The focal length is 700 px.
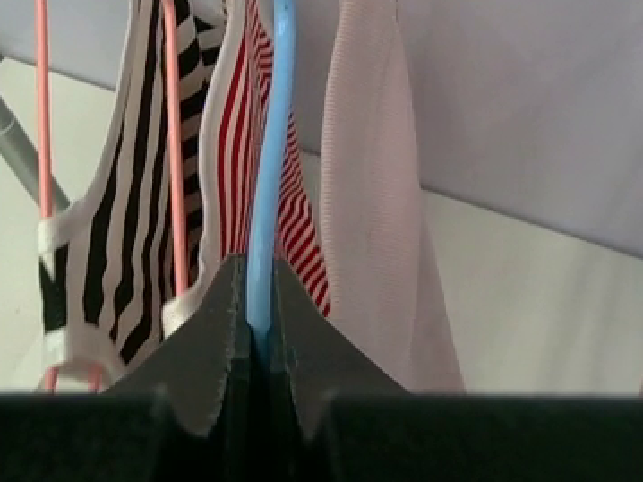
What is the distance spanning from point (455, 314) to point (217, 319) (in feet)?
1.840

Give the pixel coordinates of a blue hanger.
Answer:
(280,103)

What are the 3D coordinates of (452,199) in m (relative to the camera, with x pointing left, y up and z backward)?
(-0.128, 0.042, -0.706)

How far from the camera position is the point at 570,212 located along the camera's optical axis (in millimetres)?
648

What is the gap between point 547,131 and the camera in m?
0.568

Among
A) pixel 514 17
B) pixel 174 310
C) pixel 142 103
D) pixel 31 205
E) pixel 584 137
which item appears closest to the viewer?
pixel 174 310

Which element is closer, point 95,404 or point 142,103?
point 95,404

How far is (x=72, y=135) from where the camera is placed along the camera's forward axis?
78.8 cm

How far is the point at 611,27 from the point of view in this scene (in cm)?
45.6

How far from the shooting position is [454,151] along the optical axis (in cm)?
64.2

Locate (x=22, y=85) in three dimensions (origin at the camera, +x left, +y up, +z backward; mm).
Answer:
(374, 194, -837)

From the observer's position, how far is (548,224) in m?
0.678

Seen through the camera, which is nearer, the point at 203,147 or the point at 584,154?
the point at 203,147

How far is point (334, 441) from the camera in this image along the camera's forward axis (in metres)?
0.034

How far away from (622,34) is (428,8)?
0.427ft

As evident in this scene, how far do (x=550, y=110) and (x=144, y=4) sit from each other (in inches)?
12.53

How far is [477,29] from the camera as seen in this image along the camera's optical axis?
50.3cm

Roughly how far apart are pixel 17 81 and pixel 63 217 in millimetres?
660
